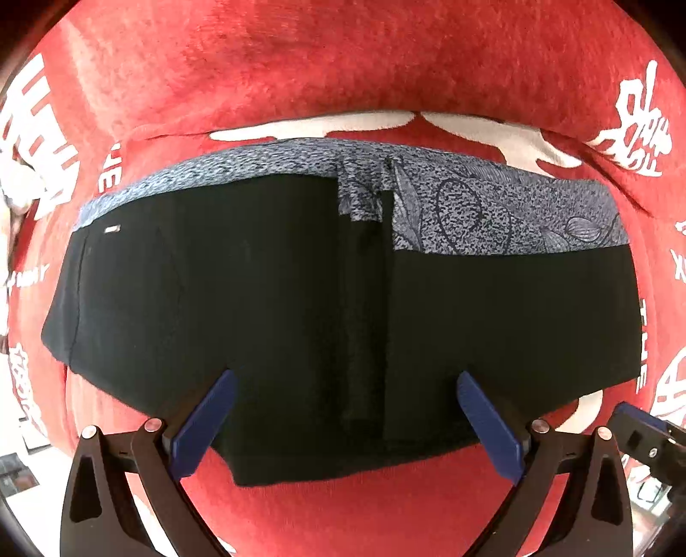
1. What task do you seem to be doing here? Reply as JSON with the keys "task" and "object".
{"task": "handling or folding clothing", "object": "black garment"}
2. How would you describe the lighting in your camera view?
Bright, with darker corners
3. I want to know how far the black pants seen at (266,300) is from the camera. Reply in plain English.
It's roughly 13.4 cm from the lens.
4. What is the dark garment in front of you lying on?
It is lying on a red fabric with white lettering and designs.
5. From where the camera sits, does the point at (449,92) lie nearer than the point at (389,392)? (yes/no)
No
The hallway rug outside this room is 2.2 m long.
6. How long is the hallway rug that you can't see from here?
2.2 m
